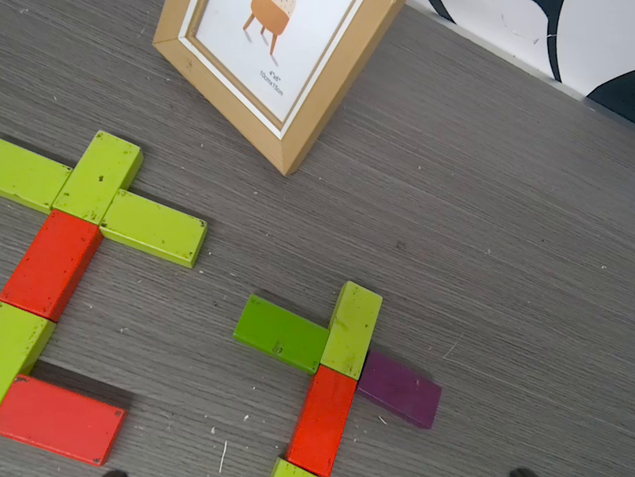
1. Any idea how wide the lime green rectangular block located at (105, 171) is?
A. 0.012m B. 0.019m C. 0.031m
C. 0.031m
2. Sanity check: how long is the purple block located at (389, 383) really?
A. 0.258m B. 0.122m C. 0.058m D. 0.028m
C. 0.058m
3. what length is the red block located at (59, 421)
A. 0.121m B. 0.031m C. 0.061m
C. 0.061m
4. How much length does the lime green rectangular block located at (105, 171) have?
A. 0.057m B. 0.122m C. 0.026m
A. 0.057m
